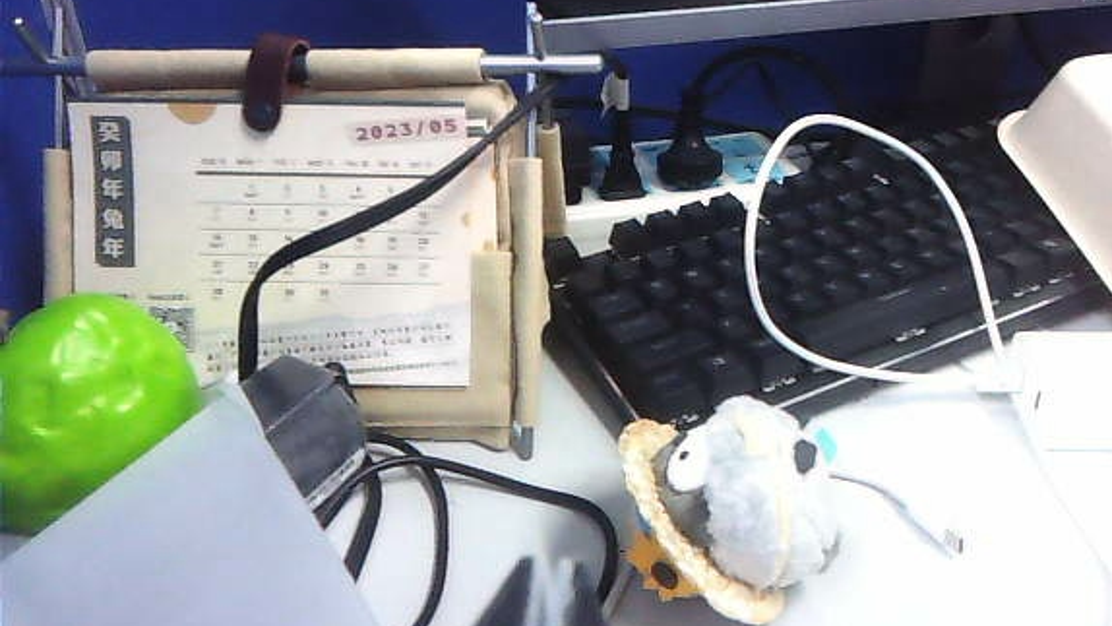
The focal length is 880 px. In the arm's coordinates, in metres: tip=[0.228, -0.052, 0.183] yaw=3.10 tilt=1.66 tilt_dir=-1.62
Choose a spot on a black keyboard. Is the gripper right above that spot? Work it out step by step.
Black keyboard: at (863, 268)
Where the gripper would land: below the image
Gap right in the image ≈ 0.109 m
Gap up in the image ≈ 0.301 m
Image right, in the arm's axes = (cos(yaw), sin(yaw)) = (cos(3.10), sin(3.10)) = (-0.999, 0.042)
Image up, in the arm's axes = (-sin(yaw), cos(yaw)) = (-0.042, -0.999)
Move = gap right × image right + gap up × image up = 0.109 × (-0.999, 0.042) + 0.301 × (-0.042, -0.999) = (-0.122, -0.296) m
New position = tip + move = (0.228, -0.052) + (-0.122, -0.296) = (0.106, -0.348) m
Distance to move = √((-0.122)² + (-0.296)²) = 0.320 m
Lined up (within 0.02 m)? 0.320 ≥ 0.02, so no
